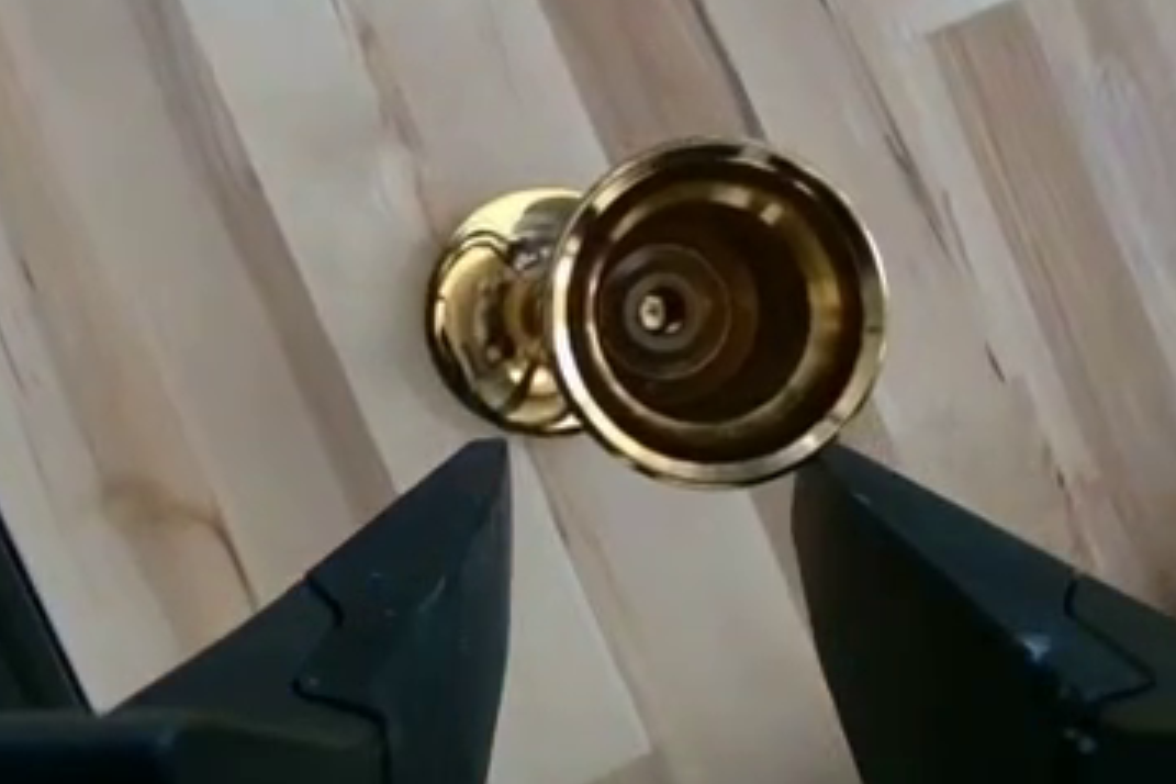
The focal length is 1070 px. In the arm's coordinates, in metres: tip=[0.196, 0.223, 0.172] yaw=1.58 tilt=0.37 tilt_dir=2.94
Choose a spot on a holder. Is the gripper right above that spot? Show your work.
Holder: pixel (716, 311)
Where the gripper would land: (675, 476)
Gap right in the picture ≈ 0.004 m
Gap up in the picture ≈ 0.017 m
Picture right, in the arm's axes = (cos(yaw), sin(yaw)) = (cos(1.58), sin(1.58)) = (-0.009, 1.000)
Picture up, in the arm's axes = (-sin(yaw), cos(yaw)) = (-1.000, -0.009)
Move = gap right * picture right + gap up * picture up = 0.004 * (-0.009, 1.000) + 0.017 * (-1.000, -0.009) = (-0.017, 0.004) m
Target = tip + move = (0.196, 0.223) + (-0.017, 0.004) = (0.179, 0.227) m
Length of the move = sqrt((-0.017)^2 + 0.004^2) = 0.017 m
Lined up (within 0.02 m)? 0.017 < 0.02, so yes
